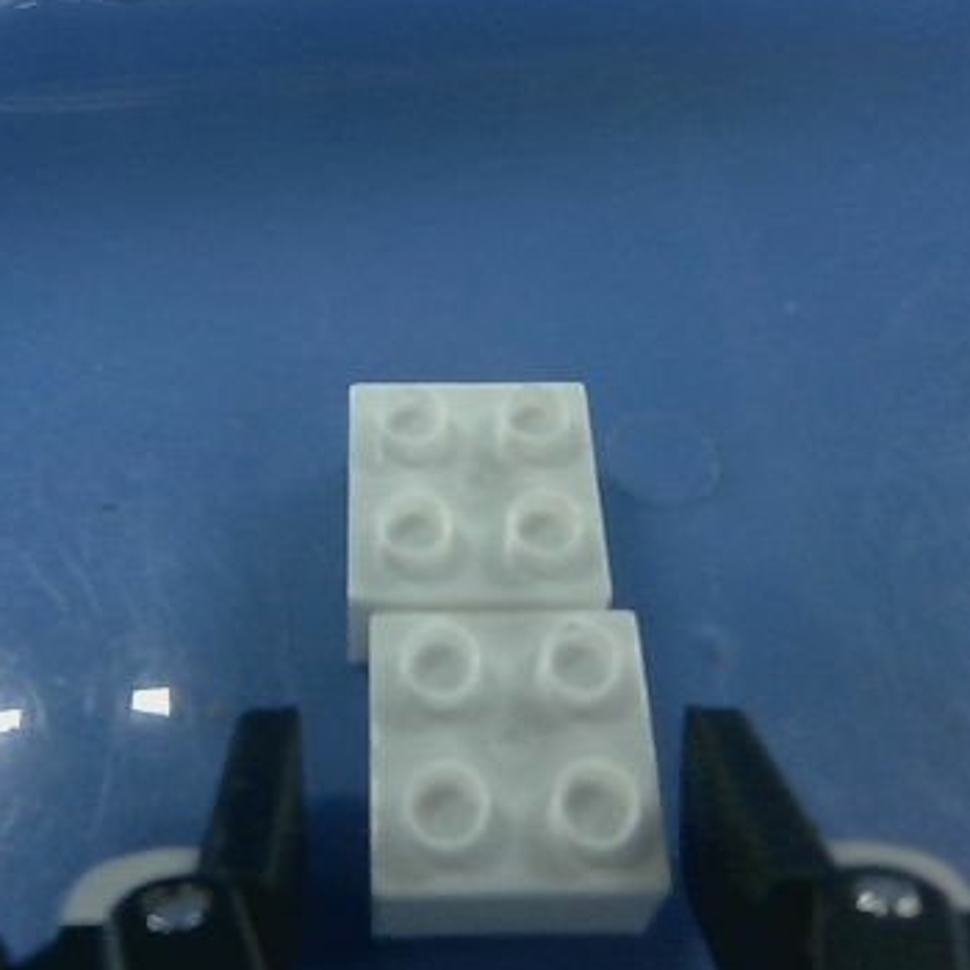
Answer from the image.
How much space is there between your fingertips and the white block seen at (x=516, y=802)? That's about 24mm.
